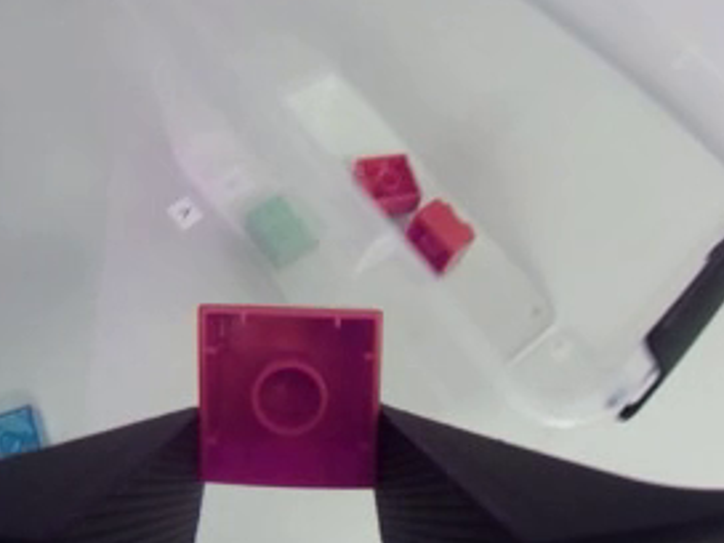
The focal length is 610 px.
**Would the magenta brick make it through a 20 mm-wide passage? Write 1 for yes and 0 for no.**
0

